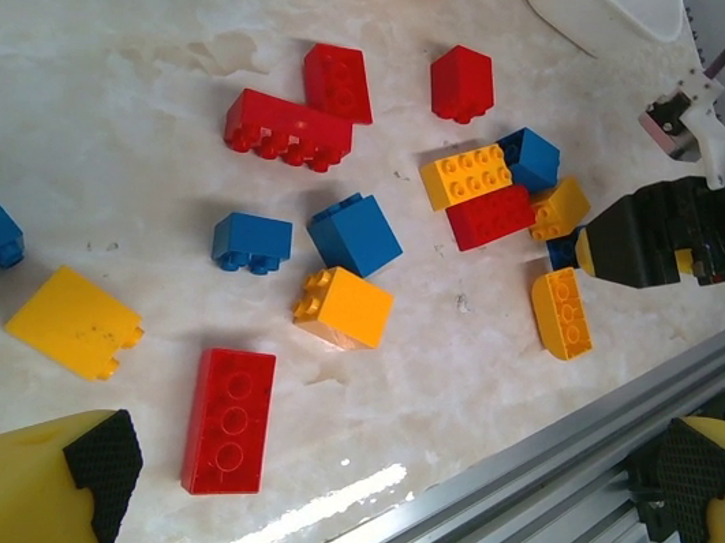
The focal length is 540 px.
Which is closest to the camera between the blue brick near 354,239 and the yellow brick near 71,321? Reply in plain English.

In the depth comparison of the blue brick near 354,239 and the yellow brick near 71,321, the closer one is the yellow brick.

